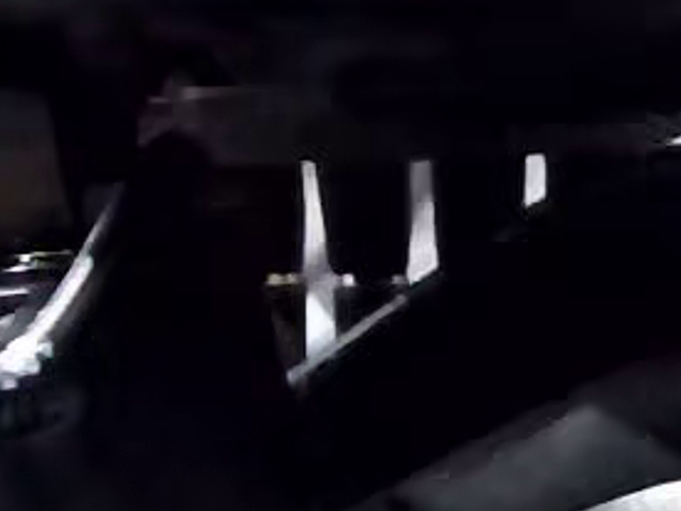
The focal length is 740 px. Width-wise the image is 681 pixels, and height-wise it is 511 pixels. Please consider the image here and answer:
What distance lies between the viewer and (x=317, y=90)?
0.063m

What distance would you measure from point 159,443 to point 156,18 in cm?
3.3

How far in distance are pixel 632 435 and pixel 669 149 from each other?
0.033m

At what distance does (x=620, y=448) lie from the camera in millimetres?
86

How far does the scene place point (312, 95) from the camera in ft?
0.209

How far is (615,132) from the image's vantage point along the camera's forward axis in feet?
0.225

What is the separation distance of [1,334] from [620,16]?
5.2 cm

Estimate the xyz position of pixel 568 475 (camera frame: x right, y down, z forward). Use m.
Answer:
(0.026, 0.025, 0.086)

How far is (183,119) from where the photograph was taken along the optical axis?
66 mm

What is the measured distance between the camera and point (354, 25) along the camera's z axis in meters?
0.057

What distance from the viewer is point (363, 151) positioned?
0.230 feet

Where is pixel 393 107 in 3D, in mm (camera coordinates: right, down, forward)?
(5, -13, 64)

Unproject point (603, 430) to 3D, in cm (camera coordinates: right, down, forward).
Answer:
(3.0, 2.0, 8.6)

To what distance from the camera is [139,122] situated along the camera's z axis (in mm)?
63

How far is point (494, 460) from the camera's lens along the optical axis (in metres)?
0.087

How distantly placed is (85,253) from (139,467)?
1.7cm

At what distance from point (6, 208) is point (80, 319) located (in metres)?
0.015
